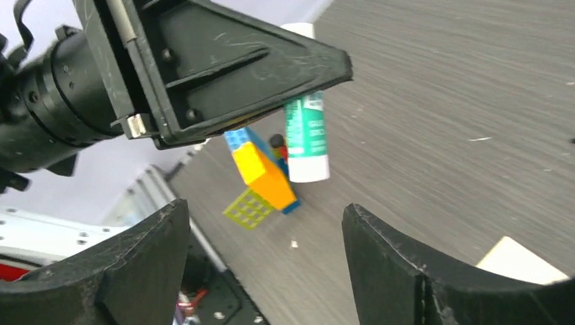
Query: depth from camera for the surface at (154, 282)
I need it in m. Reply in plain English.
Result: About 0.102 m from the camera.
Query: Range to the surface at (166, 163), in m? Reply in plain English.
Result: Depth: 0.799 m.
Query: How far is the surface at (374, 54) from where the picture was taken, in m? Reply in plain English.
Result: The surface at (374, 54) sits about 0.642 m away.
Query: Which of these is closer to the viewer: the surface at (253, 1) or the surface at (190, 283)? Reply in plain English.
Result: Pretty sure it's the surface at (190, 283).
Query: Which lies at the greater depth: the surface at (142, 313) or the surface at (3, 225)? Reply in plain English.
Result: The surface at (3, 225) is further away.
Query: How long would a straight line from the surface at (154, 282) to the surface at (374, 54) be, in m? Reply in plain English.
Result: It comes to 0.614 m.
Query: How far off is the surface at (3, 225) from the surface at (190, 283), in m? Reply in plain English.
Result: Approximately 0.257 m.
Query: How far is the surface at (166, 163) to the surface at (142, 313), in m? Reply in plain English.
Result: About 0.745 m.
